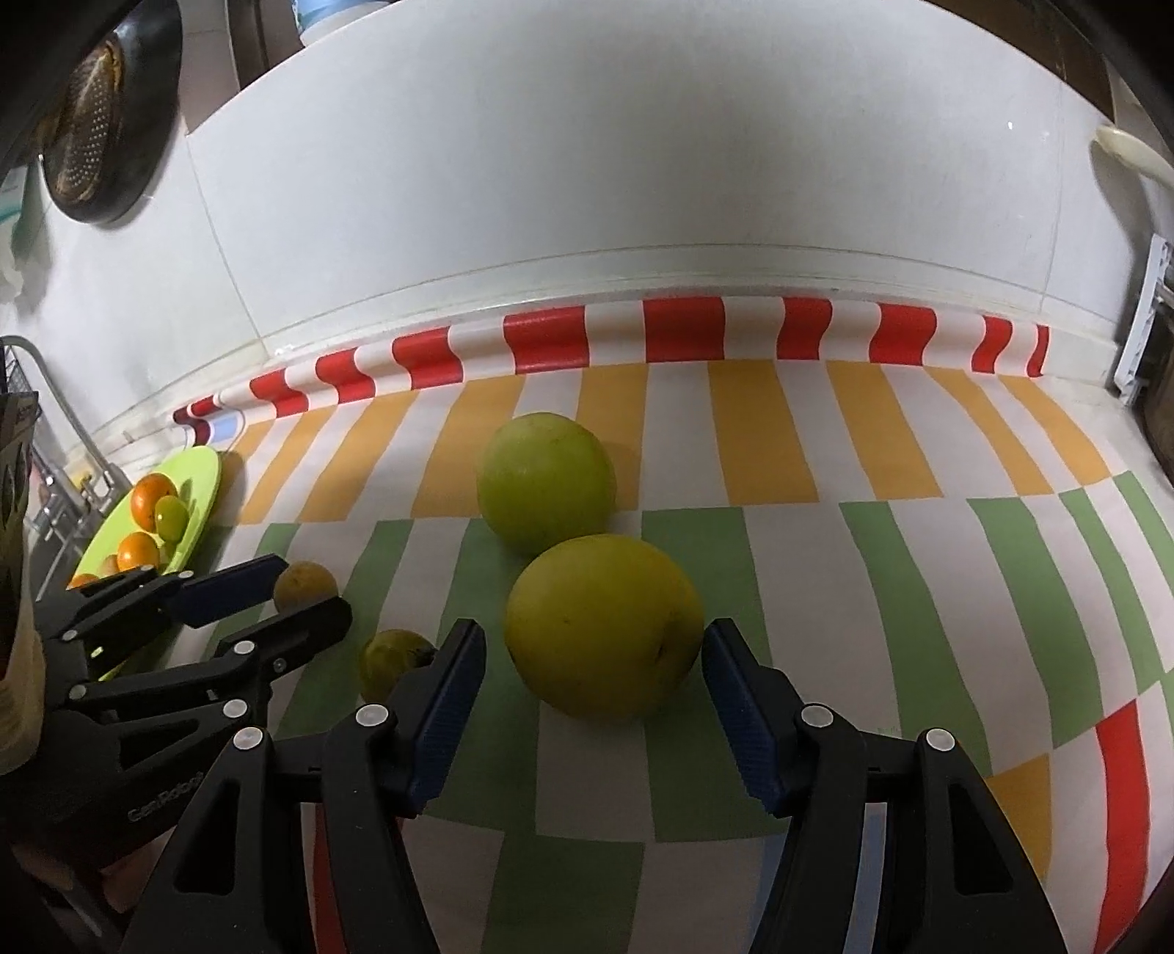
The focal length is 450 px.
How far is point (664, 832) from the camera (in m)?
0.10
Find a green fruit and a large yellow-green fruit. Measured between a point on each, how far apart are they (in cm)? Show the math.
Green fruit: at (544, 478), depth ≈ 14.2 cm
Large yellow-green fruit: at (605, 621), depth ≈ 9.7 cm
Gap across the image ≈ 3.8 cm
Depth gap = 14.2 - 9.7 = 4.5 cm
Distance = sqrt(gap across the image^2 + depth gap^2) = sqrt(3.8^2 + 4.5^2) = 5.9 cm
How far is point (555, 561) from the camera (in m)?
0.11
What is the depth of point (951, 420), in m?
0.18
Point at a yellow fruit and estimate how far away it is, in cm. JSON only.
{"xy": [303, 581], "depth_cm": 14.4}
